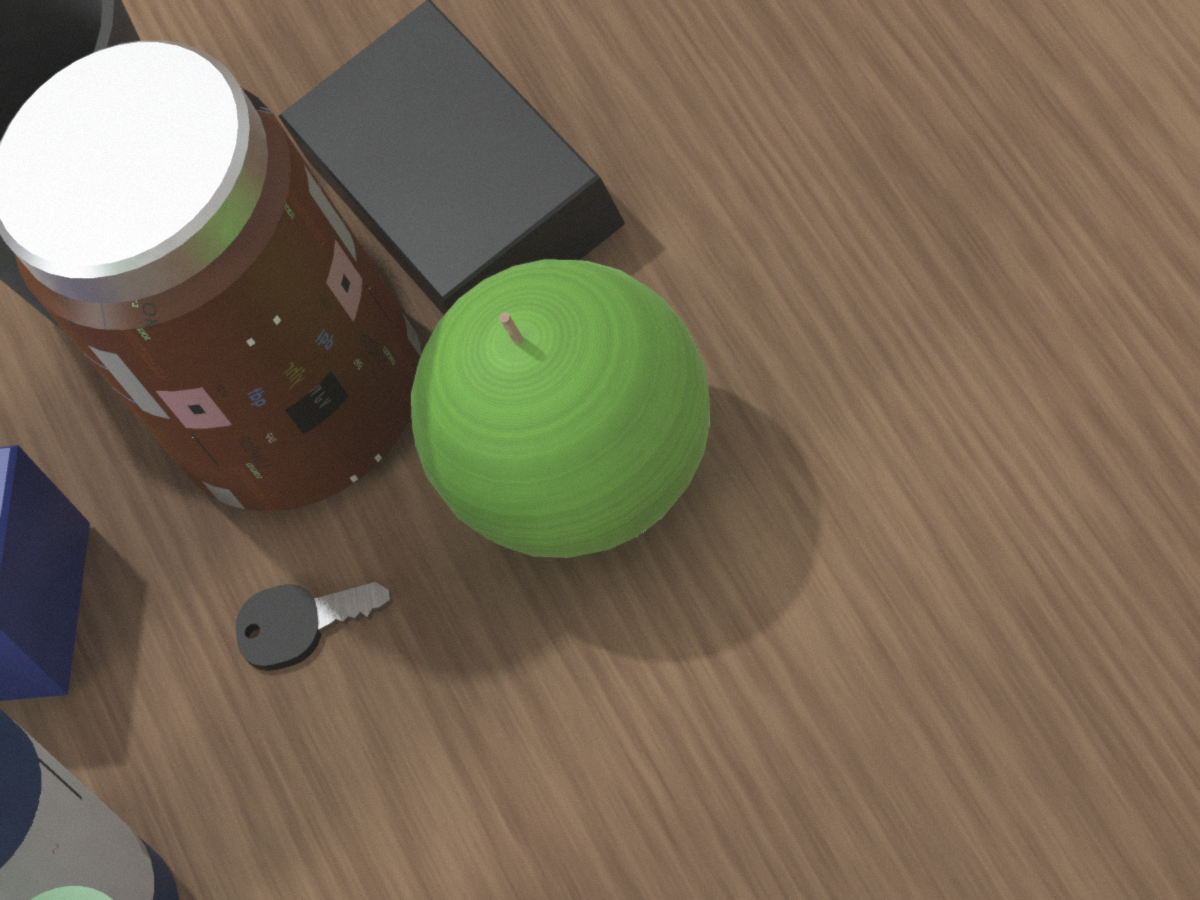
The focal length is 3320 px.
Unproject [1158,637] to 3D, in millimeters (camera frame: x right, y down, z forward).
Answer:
(124, 42, 737)

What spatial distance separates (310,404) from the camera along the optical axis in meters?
0.781

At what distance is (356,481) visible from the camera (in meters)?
0.811

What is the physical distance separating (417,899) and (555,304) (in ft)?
0.458

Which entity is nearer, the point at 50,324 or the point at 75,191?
the point at 75,191

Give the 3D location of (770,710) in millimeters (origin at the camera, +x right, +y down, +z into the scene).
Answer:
(39, 59, 756)

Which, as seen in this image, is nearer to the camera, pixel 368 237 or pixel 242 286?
pixel 242 286

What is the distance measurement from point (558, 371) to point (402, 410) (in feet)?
0.266

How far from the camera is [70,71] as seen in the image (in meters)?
0.754

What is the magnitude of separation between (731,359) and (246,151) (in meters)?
0.139

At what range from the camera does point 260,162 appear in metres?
0.738

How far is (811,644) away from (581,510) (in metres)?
0.062

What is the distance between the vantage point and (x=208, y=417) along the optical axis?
774 mm

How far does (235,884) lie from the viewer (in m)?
0.775

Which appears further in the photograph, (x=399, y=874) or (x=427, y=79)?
(x=427, y=79)

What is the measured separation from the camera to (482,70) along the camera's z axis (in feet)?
2.751

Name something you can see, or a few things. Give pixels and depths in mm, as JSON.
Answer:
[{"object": "key", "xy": [299, 621], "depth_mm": 801}]

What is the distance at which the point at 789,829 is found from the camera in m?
0.741
